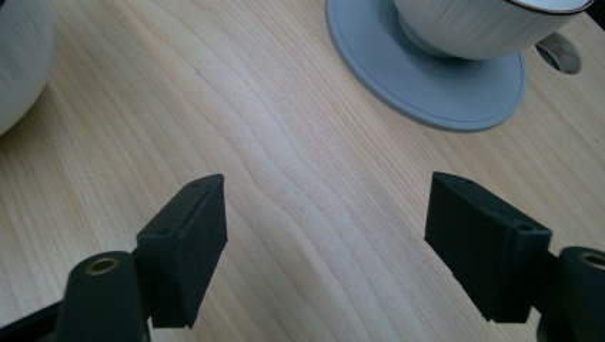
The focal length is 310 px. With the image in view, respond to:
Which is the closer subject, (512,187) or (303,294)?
(303,294)

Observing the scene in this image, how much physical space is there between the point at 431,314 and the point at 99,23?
0.225 meters

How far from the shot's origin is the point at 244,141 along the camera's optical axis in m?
0.158

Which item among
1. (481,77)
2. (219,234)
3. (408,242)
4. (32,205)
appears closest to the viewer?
(219,234)

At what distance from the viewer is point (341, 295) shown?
142 millimetres

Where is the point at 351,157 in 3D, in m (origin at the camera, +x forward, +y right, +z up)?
(0.171, 0.027, 0.007)

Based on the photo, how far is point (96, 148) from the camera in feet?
0.453

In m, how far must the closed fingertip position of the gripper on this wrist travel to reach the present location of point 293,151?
0.055

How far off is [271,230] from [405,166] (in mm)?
86

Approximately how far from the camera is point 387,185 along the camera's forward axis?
0.170 meters

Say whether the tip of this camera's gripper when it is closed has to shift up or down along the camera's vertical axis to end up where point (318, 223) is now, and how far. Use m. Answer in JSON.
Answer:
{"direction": "down", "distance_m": 0.019}

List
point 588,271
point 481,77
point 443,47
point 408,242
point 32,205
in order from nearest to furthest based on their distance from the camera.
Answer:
point 588,271 < point 32,205 < point 408,242 < point 443,47 < point 481,77

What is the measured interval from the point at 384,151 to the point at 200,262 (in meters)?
0.129

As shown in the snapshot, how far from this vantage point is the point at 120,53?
0.158 meters

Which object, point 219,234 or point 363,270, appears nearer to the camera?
point 219,234

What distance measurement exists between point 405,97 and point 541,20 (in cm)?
7.2

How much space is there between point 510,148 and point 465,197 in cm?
15.9

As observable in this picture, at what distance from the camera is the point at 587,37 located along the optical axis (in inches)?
11.38

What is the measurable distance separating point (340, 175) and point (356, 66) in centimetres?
7.4

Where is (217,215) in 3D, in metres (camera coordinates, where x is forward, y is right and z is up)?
(0.090, -0.025, -0.013)

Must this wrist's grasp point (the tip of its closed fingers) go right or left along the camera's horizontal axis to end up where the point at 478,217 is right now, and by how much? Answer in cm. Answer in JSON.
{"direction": "right", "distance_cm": 3.4}

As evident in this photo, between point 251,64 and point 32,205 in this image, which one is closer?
point 32,205

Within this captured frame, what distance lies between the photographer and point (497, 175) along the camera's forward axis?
194 mm

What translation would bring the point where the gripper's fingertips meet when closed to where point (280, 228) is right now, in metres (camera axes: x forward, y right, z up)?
(0.034, -0.019, -0.021)

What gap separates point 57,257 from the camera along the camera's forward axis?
4.72 inches

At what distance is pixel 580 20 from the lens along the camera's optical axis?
297mm

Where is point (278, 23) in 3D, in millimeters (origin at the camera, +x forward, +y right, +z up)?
(194, -14, 92)
